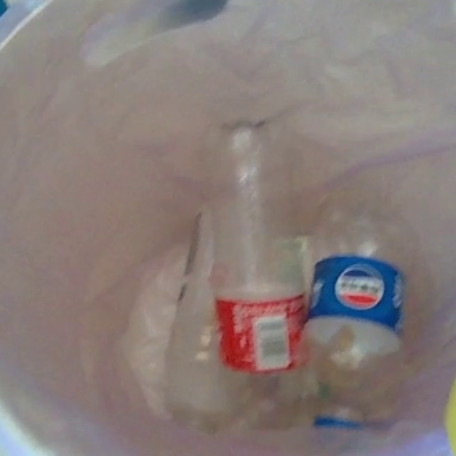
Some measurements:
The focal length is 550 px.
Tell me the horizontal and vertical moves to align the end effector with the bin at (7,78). left: 7.8 cm and up: 1.1 cm
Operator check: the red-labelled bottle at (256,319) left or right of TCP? right
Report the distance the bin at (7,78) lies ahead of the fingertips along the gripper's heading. about 18.1 cm
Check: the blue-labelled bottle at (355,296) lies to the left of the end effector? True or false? false
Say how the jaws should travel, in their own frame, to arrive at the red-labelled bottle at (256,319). right: 5.1 cm, down: 15.0 cm and forward: 20.7 cm
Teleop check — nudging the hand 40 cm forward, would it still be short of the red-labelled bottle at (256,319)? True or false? false
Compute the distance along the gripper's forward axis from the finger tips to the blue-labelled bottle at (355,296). about 19.6 cm
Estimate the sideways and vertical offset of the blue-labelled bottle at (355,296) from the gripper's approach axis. right: 10.8 cm and down: 12.4 cm
